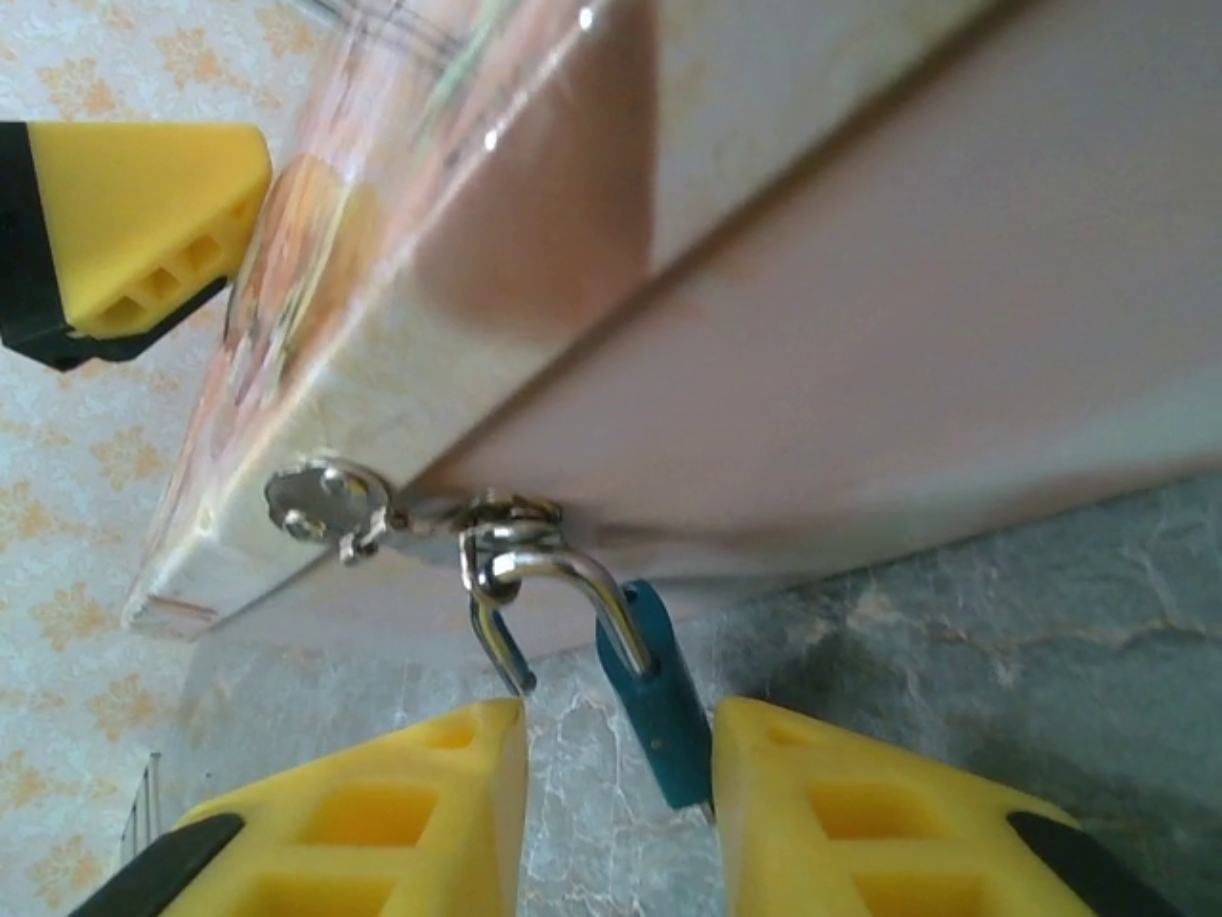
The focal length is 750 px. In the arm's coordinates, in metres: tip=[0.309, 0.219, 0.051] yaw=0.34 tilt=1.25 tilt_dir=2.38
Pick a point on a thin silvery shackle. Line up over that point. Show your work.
Thin silvery shackle: at (621, 621)
Spot straight below the gripper: (695, 744)
Error right in the picture ~ 0.006 m, after correcting for the viewing angle (in raw pixels, the point is left of the landing spot)
Error up in the picture ~ 0.013 m
Picture right, in the arm's axes = (cos(yaw), sin(yaw)) = (cos(0.34), sin(0.34)) = (0.943, 0.333)
Picture up, in the arm's axes = (-sin(yaw), cos(yaw)) = (-0.333, 0.943)
Move = error right * picture right + error up * picture up = 0.006 * (0.943, 0.333) + 0.013 * (-0.333, 0.943) = (0.001, 0.014) m
Goal = tip + move = (0.309, 0.219) + (0.001, 0.014) = (0.310, 0.233) m
Length of the move = sqrt(0.001**2 + 0.014**2) = 0.014 m
Lined up already (within 0.02 m)? 0.014 < 0.02, so yes
